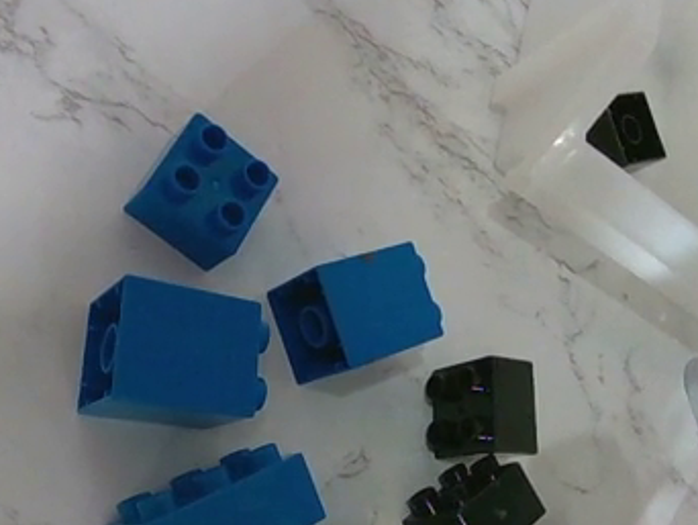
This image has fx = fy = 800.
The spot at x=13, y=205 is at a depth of 0.219 m.
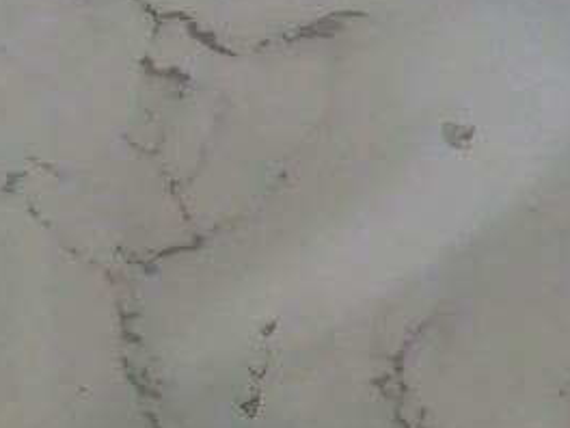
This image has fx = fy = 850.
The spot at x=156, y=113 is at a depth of 0.112 m.
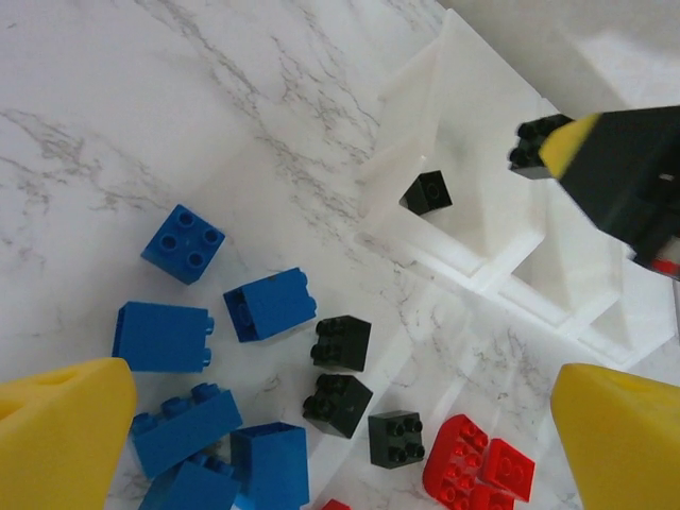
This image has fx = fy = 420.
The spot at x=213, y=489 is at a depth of 0.194 m.
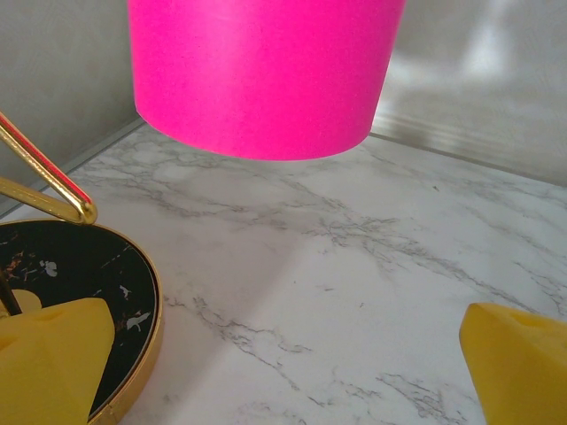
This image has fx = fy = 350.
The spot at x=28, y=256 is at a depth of 0.200 m.
